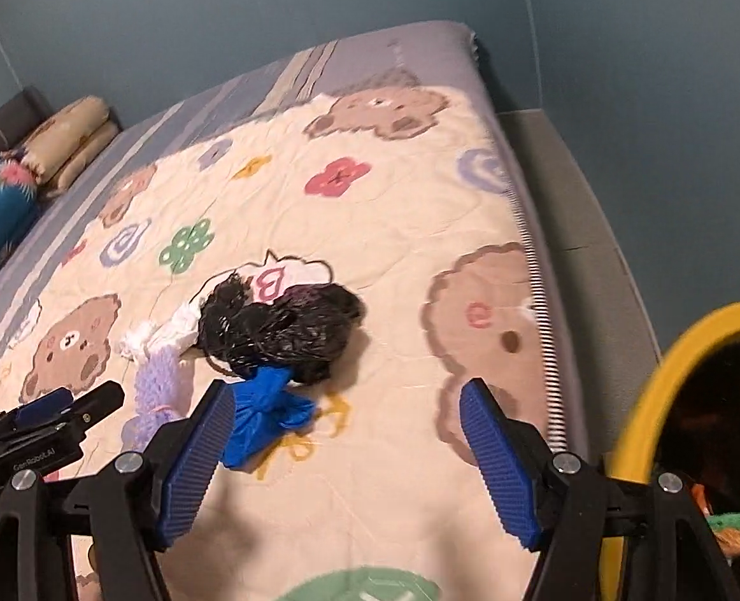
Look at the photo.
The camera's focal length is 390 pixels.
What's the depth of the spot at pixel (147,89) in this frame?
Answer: approx. 59.9 inches
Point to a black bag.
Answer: (282,330)
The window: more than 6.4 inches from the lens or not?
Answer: I don't see a window.
